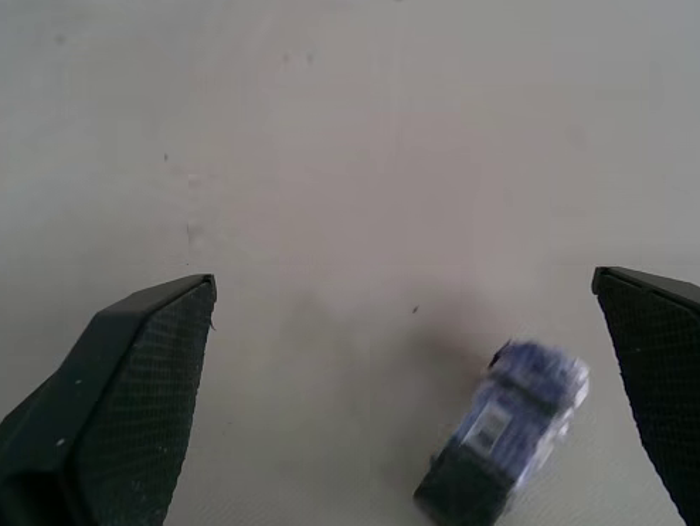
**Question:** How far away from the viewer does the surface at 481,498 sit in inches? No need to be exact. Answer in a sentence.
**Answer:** That's 4 inches.

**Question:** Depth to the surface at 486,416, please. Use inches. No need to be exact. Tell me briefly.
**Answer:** 4 inches from the camera.

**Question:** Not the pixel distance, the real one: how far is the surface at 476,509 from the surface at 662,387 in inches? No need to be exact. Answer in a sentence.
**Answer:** They're about 2 inches apart.

